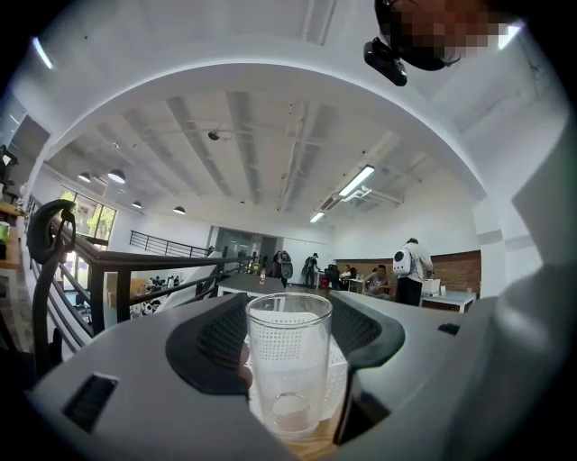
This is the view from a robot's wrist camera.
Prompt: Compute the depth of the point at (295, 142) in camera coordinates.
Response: About 2.49 m.

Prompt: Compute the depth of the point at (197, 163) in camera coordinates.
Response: About 3.86 m.

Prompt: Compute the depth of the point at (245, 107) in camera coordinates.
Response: About 2.03 m.

